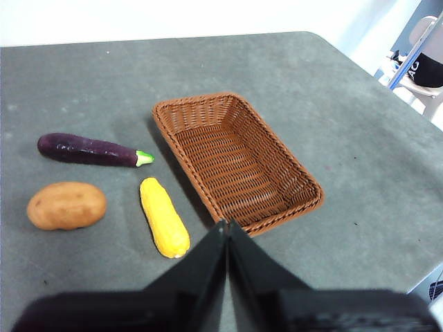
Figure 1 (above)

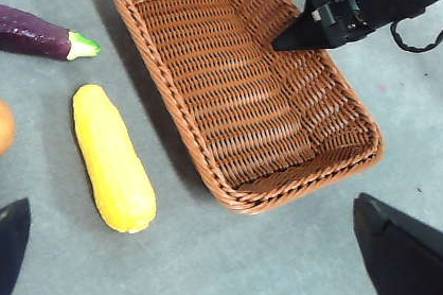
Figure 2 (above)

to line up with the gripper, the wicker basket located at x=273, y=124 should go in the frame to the left.
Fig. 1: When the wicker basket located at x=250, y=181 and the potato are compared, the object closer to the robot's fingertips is the potato.
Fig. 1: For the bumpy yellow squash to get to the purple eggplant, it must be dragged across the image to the left.
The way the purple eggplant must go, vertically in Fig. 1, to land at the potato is down.
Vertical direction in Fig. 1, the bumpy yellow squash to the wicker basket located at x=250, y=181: up.
